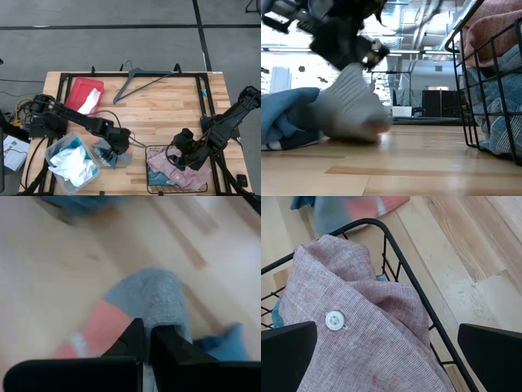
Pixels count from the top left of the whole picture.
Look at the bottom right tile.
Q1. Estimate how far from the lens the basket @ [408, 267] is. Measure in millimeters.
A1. The depth is 176 millimeters.

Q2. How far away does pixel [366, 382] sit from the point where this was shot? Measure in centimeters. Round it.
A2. The camera is 15 centimeters from pixel [366, 382].

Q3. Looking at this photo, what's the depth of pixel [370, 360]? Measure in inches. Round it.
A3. Estimated at 6 inches.

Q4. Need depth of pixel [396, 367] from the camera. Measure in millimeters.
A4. It's about 141 millimeters away.

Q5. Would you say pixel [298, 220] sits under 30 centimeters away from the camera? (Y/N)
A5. N

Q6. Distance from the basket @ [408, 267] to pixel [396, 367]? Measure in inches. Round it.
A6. It's about 3 inches.

